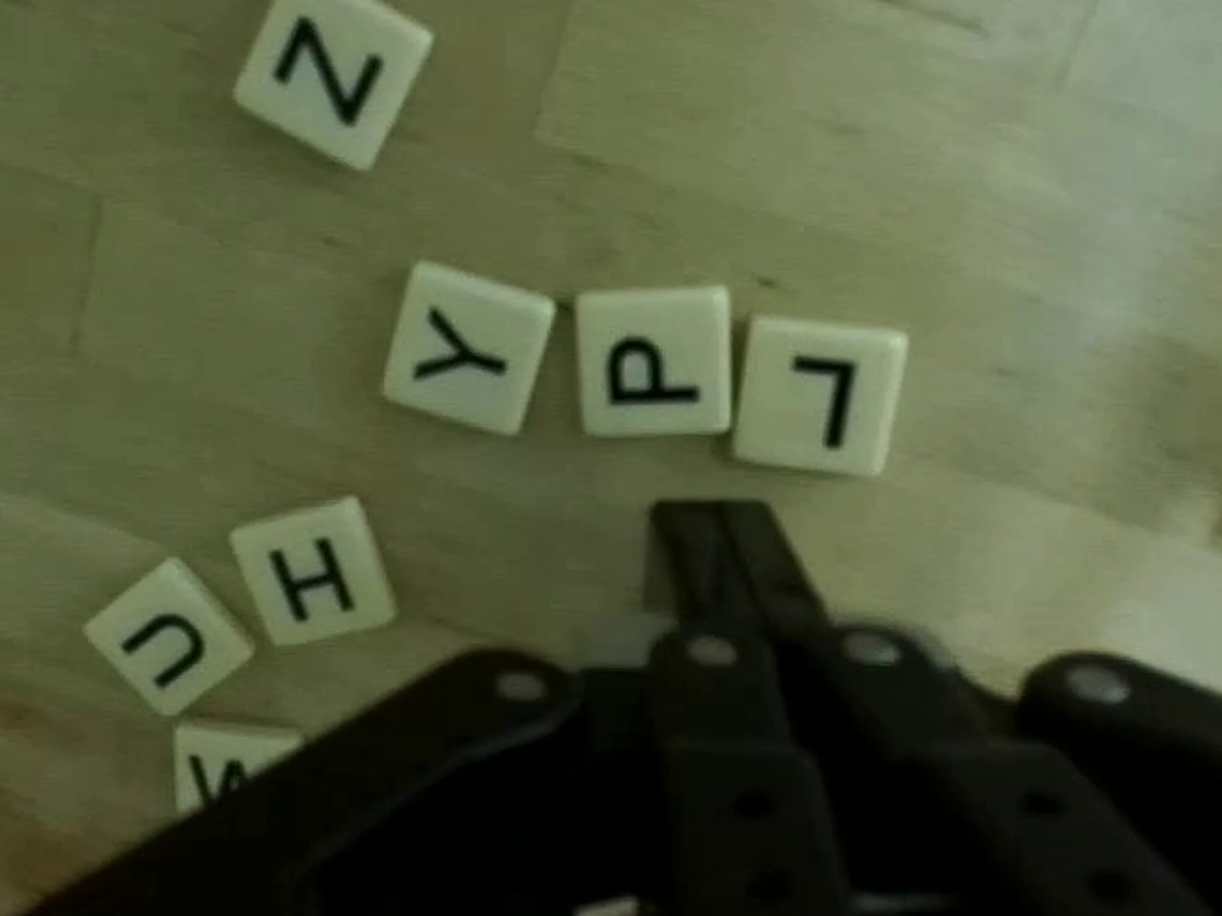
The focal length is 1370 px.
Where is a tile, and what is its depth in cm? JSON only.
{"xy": [342, 45], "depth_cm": 16.3}
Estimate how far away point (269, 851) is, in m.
0.098
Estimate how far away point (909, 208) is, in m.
0.164
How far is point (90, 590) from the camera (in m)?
0.200
